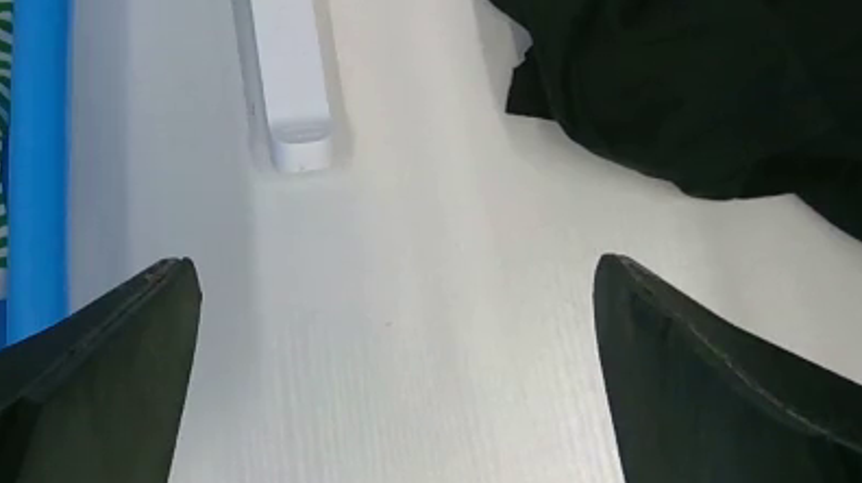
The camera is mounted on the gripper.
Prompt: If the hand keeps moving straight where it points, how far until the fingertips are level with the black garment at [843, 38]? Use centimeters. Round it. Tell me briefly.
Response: 23 cm from the fingertips.

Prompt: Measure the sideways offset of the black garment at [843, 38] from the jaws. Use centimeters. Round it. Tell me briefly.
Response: I'd say 21 cm to the right.

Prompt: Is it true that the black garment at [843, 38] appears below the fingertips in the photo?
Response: No.

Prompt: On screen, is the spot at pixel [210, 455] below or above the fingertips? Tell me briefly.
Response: The spot at pixel [210, 455] appears below the fingertips in the frame.

